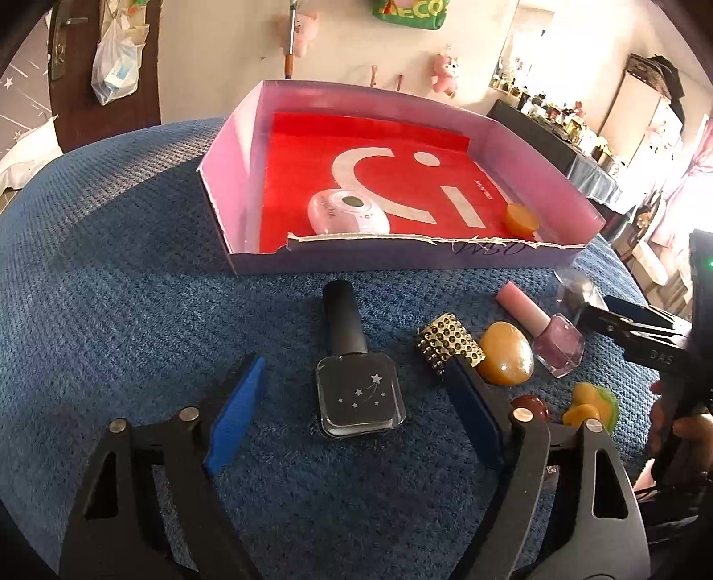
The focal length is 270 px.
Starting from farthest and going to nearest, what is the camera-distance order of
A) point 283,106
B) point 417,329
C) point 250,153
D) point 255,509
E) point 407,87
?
point 407,87 → point 283,106 → point 250,153 → point 417,329 → point 255,509

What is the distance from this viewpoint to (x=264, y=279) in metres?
0.150

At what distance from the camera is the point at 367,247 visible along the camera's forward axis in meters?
0.135

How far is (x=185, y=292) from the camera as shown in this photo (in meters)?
0.134

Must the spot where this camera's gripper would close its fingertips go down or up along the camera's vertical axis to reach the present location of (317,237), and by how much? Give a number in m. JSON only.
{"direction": "up", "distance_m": 0.056}

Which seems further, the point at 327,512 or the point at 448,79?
the point at 448,79

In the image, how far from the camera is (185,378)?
0.106 m

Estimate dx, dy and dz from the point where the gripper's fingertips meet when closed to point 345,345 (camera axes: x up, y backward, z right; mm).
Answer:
(9, 14, -3)

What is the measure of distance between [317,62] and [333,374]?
1.371m

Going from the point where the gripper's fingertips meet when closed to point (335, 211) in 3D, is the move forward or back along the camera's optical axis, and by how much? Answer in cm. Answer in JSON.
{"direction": "forward", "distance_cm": 2.2}

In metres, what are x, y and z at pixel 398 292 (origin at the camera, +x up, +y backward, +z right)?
(-0.004, -0.161, 0.026)

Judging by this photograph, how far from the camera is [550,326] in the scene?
0.477 ft

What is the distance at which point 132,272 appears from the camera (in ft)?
0.434

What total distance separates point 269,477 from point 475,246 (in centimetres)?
15.7

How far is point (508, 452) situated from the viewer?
56 mm

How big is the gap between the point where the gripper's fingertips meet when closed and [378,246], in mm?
56

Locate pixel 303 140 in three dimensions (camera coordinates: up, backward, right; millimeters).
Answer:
(159, -269, -55)

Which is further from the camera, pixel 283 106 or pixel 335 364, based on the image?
pixel 283 106

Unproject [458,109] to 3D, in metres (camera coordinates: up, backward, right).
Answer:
(0.229, -0.286, 0.136)

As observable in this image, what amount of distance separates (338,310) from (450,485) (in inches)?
3.96

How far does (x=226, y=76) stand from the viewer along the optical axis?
0.906 m

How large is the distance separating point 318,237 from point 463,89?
1.612 m

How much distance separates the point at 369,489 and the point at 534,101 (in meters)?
1.932

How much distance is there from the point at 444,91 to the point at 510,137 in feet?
3.878

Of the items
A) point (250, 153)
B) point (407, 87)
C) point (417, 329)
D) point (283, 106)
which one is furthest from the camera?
point (407, 87)

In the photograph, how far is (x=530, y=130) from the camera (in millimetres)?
1038
